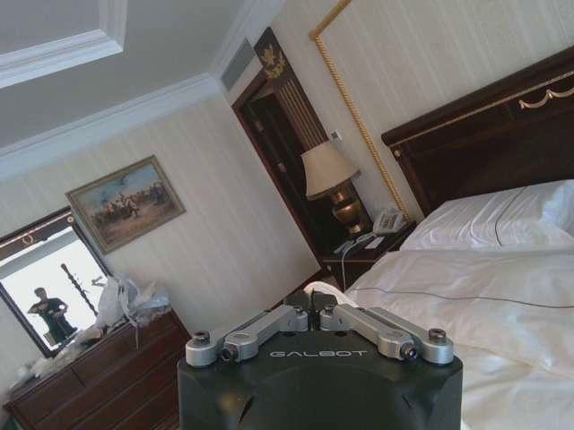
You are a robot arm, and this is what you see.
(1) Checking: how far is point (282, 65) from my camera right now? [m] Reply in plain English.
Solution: In this image, the depth of point (282, 65) is roughly 2.698 meters.
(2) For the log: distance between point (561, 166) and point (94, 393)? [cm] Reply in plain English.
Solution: Taking depth into account, point (561, 166) and point (94, 393) are 311.7 centimeters apart.
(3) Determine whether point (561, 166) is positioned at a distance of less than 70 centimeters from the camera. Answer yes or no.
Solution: no
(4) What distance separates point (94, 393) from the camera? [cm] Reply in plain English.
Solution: Along the camera's viewing axis, point (94, 393) is 247.5 centimeters out.
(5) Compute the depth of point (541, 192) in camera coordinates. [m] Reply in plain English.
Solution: Relative to the camera, point (541, 192) sits at a depth of 1.560 meters.
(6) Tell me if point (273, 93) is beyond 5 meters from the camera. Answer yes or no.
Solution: no
